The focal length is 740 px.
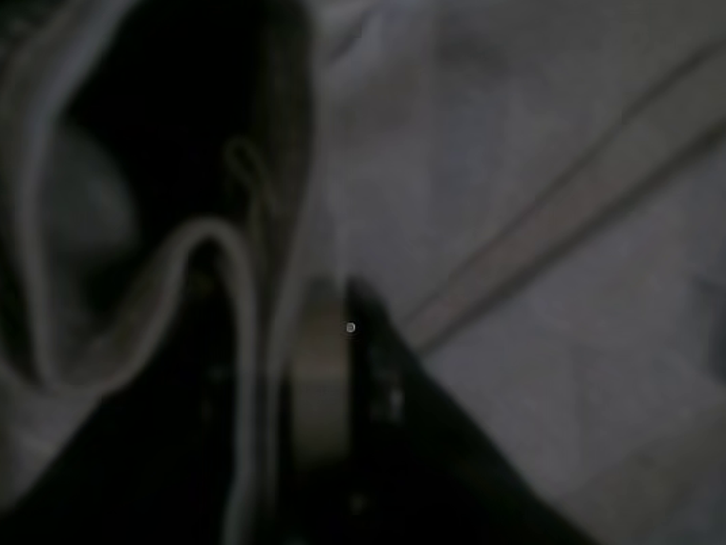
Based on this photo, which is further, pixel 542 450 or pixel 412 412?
pixel 542 450

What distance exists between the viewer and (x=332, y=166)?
4.63 inches

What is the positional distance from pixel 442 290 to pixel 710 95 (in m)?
0.052

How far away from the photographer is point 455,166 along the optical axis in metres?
0.122

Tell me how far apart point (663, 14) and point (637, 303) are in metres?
0.045

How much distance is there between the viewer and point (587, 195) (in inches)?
4.95

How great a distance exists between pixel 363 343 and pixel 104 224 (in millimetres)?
55

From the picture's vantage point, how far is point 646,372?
12.7cm

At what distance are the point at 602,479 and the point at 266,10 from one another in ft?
0.309

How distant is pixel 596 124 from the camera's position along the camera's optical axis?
0.411 feet

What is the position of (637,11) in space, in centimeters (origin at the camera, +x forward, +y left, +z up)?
(12.3, -4.2, 3.9)

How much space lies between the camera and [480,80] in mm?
122

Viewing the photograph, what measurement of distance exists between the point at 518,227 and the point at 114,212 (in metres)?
0.066

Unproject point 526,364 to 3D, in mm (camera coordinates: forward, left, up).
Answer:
(125, -27, -16)

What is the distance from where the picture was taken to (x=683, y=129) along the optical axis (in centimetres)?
12.7

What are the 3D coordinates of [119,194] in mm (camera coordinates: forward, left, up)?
(120, 40, 13)

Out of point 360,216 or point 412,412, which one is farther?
point 360,216

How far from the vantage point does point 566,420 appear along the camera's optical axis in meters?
0.125

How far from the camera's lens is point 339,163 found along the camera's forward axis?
11.8cm
